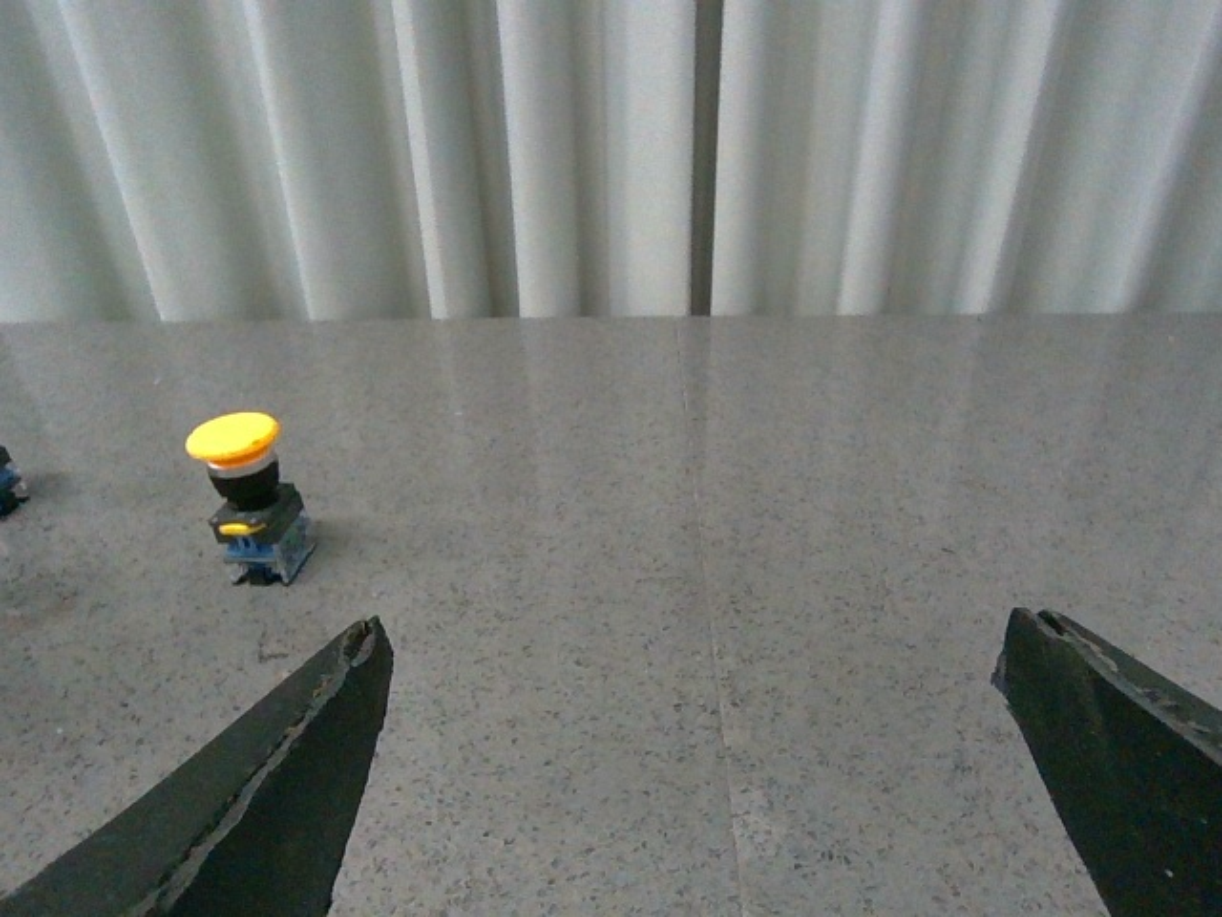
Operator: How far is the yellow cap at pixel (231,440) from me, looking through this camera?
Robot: It's roughly 334 mm from the lens.
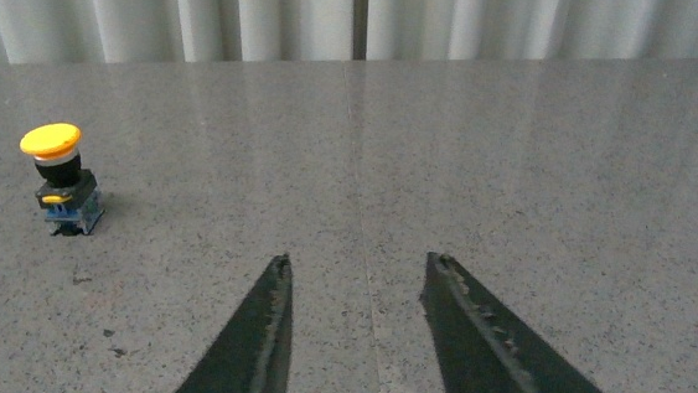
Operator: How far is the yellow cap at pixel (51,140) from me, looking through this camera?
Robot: It's roughly 334 mm from the lens.
